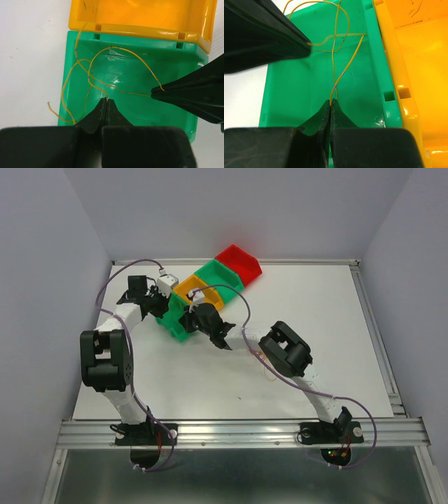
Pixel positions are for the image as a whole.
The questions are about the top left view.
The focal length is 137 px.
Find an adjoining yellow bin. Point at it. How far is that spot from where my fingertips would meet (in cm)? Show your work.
Where the fingertips would meet: pixel (107, 100), depth: about 14.9 cm
Adjoining yellow bin: pixel (140, 14), depth: about 21.6 cm
Ahead = object depth - fingertip depth = 21.6 - 14.9 = 6.7 cm
Right of the fingertips: about 4.9 cm
Down from the fingertips: about -13.0 cm
Distance = sqrt(ahead^2 + right^2 + down^2) = sqrt(6.7^2 + 4.9^2 + (-13.0)^2) = 15.4 cm
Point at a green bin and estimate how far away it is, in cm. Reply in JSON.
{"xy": [161, 63], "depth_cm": 21.7}
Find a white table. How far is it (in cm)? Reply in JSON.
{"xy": [28, 52], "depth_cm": 24.1}
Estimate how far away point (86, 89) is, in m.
0.215
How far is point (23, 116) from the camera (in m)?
0.247
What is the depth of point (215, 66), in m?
0.113
